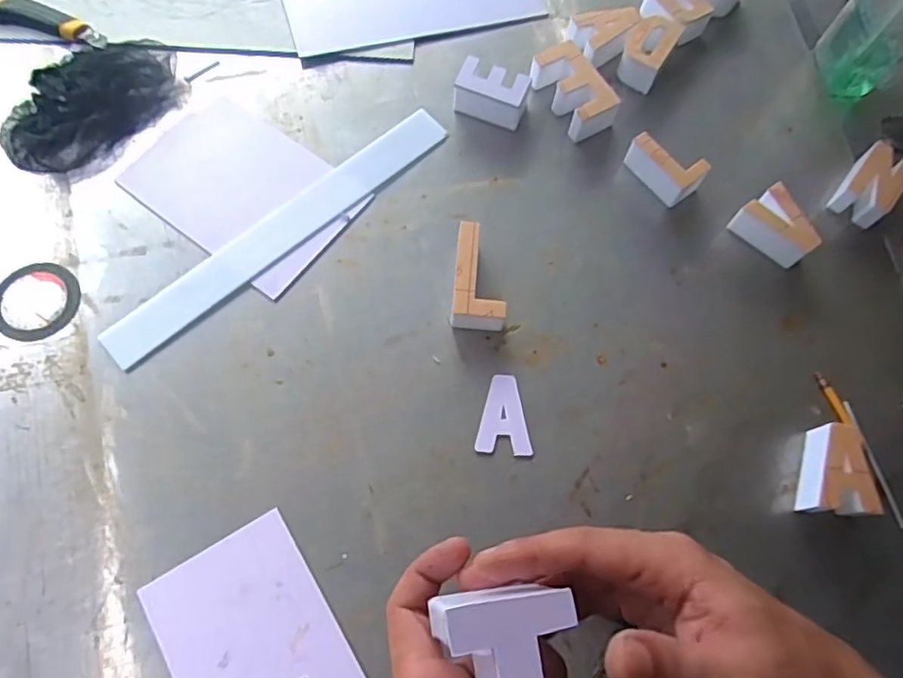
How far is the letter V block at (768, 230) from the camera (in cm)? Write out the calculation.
Edges: (750, 200), (795, 264)
Actual span ≈ 8.7 cm
Apparent span = √((795 - 750)² + (264 - 200)²) = 78 px
Focal length ≈ 610 px
Distance from the camera = focal length × actual span / apparent span = 610 × 8.7 / 78 = 68.0 cm
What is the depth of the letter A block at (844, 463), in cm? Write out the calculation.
Edges: (837, 422), (837, 515)
Actual span ≈ 9.0 cm
Apparent span = 515 - 422 = 93 px
Distance from the camera = focal length × actual span / apparent span = 610 × 9.0 / 93 = 59.0 cm
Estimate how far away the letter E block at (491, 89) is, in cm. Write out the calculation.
Edges: (455, 80), (525, 105)
Actual span ≈ 9.0 cm
Apparent span = √((525 - 455)² + (105 - 80)²) = 74 px
Distance from the camera = focal length × actual span / apparent span = 610 × 9.0 / 74 = 74.2 cm
